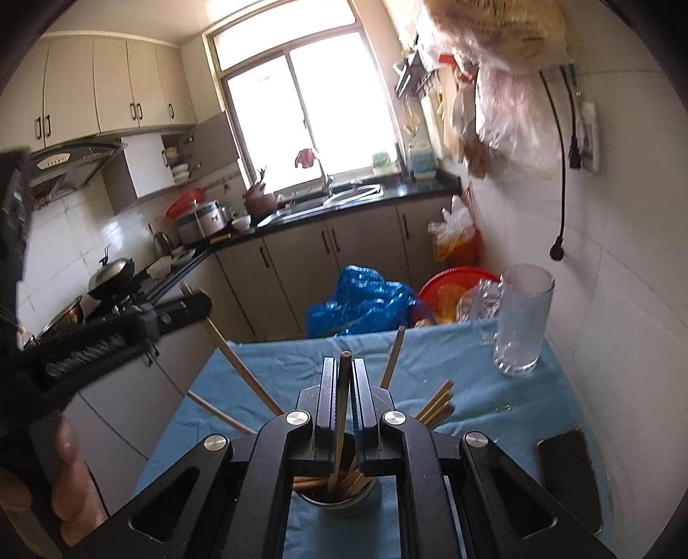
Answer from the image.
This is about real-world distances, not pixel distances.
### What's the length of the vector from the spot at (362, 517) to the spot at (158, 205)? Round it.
2.1m

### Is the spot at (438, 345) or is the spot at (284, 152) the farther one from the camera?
The spot at (284, 152)

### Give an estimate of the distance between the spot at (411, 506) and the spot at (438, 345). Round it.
0.4m

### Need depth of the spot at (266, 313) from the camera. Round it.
1.7m

